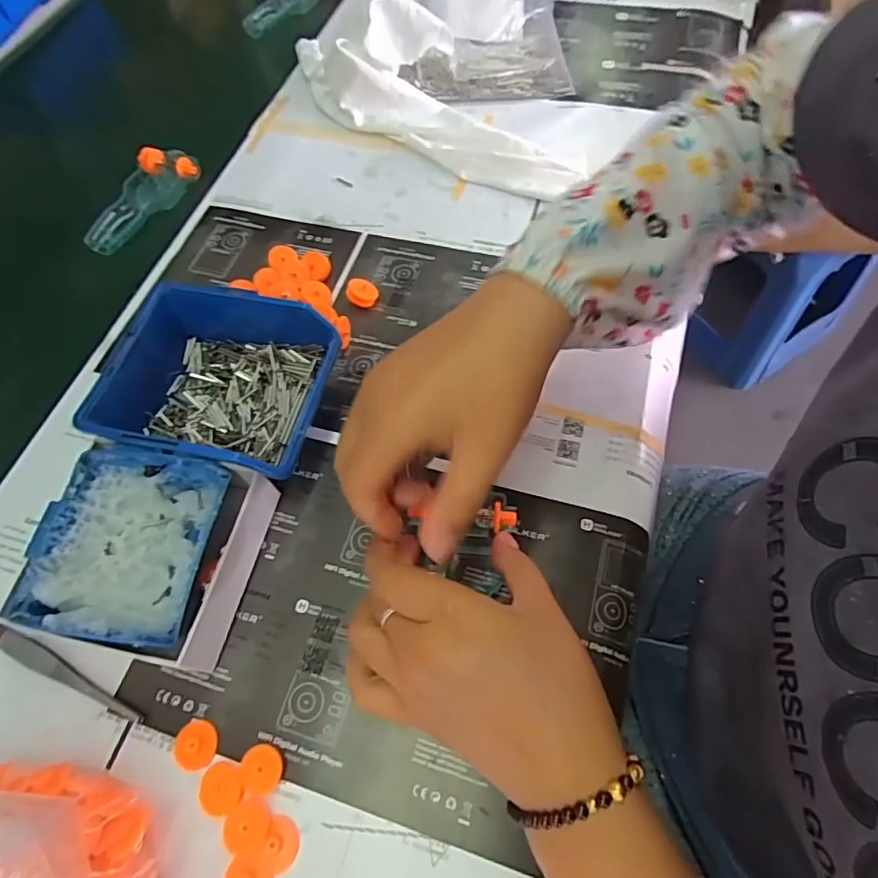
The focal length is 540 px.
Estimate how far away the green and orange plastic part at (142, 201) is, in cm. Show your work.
Edges: (180, 151), (93, 252)
Real size ≈ 12.1 cm
Size in pixels = √((180 − 93)² + (252 − 151)²) = 133 px
Depth = focal length × real size / size in pixels = 540 × 12.1 / 133 = 49.1 cm
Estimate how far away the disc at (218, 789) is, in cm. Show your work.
Edges: (220, 761), (220, 817)
Real size ≈ 2.8 cm
Size in pixels = 817 − 761 = 56 px
Depth = focal length × real size / size in pixels = 540 × 2.8 / 56 = 27.0 cm
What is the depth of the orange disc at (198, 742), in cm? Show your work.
Edges: (194, 718), (194, 771)
Real size ≈ 2.7 cm
Size in pixels = 771 − 718 = 53 px
Depth = focal length × real size / size in pixels = 540 × 2.7 / 53 = 27.5 cm
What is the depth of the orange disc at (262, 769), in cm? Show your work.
Edges: (262, 743), (262, 795)
Real size ≈ 2.6 cm
Size in pixels = 795 − 743 = 52 px
Depth = focal length × real size / size in pixels = 540 × 2.6 / 52 = 27.0 cm
